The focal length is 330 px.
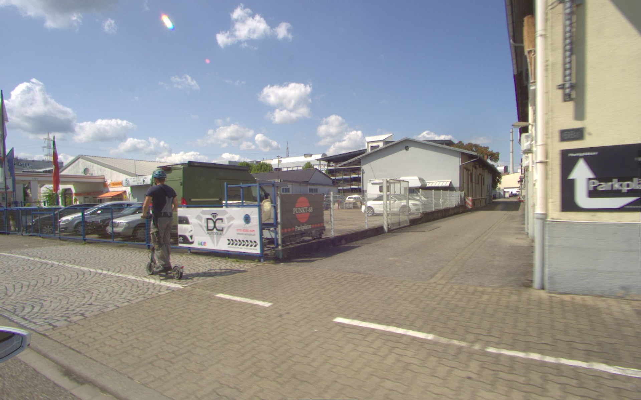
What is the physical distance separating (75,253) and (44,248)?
229 centimetres

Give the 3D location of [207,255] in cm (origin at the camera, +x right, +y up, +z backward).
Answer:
(-296, -124, -856)

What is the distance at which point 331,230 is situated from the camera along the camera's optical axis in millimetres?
9931

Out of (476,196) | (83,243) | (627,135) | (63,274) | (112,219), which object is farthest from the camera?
(476,196)

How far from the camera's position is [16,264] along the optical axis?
8064 mm

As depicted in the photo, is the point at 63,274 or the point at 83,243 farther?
the point at 83,243

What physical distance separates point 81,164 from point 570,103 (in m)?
58.0

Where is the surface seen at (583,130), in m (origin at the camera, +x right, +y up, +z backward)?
(3.40, 0.95, -4.24)

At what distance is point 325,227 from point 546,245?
5.91m

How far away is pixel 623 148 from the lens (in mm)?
4047

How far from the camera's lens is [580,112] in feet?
14.1

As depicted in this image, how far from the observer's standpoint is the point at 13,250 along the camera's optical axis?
10646 mm

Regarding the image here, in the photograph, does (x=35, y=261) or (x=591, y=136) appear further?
(x=35, y=261)

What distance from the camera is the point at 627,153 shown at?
13.3 ft

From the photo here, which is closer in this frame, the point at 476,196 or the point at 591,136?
the point at 591,136

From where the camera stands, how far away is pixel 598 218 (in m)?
4.23

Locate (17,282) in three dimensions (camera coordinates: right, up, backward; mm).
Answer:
(-5765, -1397, -6231)

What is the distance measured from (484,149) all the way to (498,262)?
6424cm

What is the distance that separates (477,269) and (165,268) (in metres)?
6.00

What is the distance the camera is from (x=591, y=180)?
4206 mm

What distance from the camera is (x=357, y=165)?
133ft

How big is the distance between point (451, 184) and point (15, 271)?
32121 millimetres

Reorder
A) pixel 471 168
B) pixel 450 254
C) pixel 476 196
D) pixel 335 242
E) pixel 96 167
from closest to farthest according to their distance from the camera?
1. pixel 450 254
2. pixel 335 242
3. pixel 471 168
4. pixel 476 196
5. pixel 96 167
